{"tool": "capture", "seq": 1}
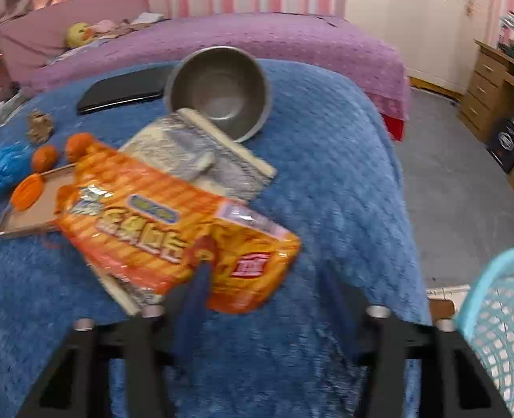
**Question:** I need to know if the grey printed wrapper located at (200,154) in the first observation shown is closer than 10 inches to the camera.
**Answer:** yep

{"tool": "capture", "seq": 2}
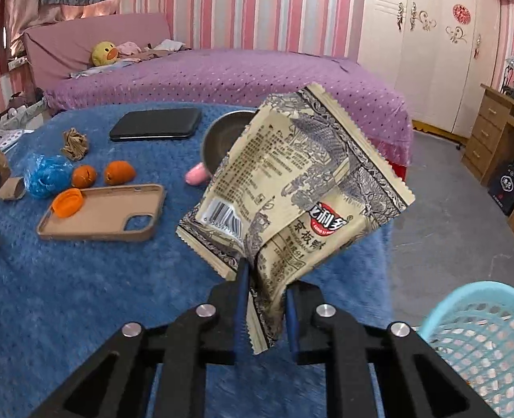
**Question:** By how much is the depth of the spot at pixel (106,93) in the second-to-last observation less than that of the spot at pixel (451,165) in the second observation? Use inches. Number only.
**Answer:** 47.0

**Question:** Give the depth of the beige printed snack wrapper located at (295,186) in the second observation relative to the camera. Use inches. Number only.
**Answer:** 4.0

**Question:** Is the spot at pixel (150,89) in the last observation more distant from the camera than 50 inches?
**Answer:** nope

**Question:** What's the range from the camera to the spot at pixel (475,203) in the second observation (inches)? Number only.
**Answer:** 43.2

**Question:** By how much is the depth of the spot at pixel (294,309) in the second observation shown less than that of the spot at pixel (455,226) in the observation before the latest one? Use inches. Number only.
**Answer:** 25.9

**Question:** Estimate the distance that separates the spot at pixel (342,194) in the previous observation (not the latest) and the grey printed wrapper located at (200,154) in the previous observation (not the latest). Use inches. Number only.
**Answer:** 3.8

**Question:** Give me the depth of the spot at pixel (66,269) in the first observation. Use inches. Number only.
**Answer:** 4.8

